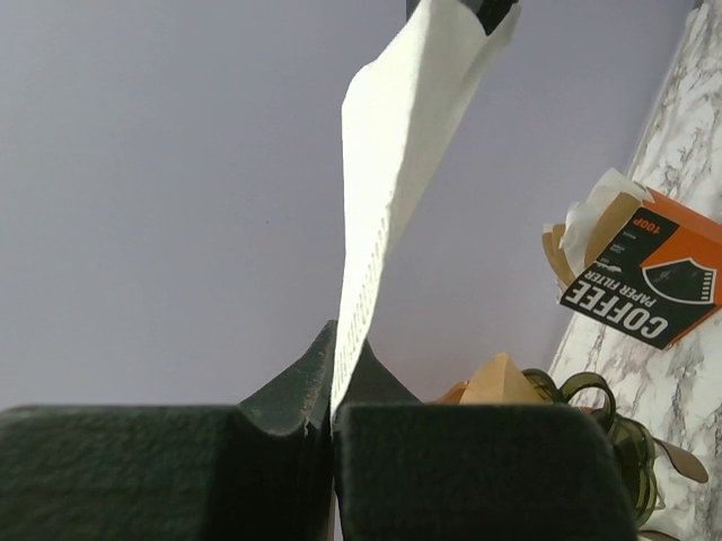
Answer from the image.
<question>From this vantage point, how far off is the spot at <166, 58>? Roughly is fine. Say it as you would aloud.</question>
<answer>sixty-three centimetres</answer>
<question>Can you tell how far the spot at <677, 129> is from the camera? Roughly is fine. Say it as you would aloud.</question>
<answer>sixty-three centimetres</answer>
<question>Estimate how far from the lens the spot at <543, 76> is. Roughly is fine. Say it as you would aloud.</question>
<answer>seventy-one centimetres</answer>
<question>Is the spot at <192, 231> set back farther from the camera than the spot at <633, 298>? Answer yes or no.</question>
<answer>yes</answer>
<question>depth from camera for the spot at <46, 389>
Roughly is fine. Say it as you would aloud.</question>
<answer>sixty-one centimetres</answer>
